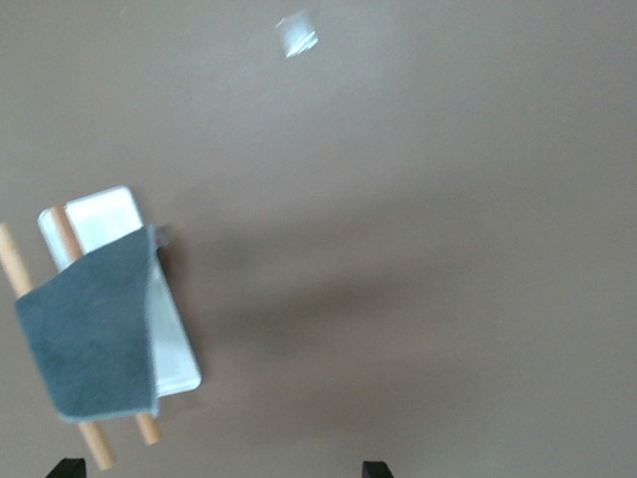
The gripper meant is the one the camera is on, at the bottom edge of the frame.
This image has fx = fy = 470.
To line the gripper up with the grey cloth at (82, 321), it should move 14.1 cm to the left and 1.7 cm up.
